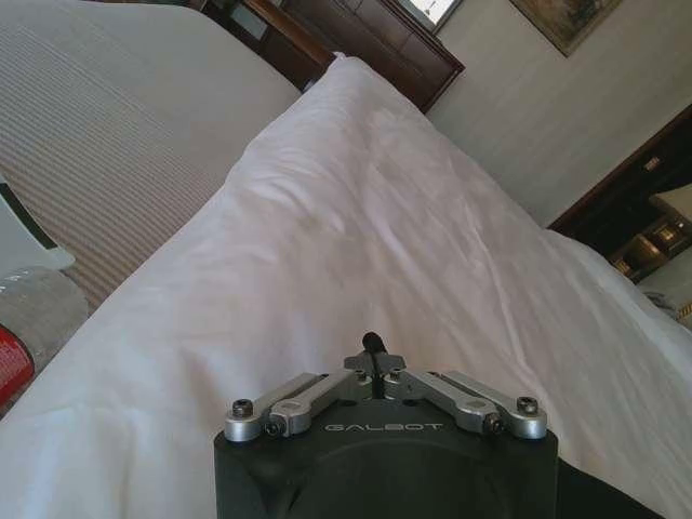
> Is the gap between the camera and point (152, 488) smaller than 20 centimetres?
Yes
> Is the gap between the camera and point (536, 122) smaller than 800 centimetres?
Yes
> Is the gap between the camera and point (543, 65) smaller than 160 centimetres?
No
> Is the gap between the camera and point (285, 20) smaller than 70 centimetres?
No
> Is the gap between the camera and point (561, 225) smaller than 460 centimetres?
Yes
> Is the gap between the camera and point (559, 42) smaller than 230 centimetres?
No
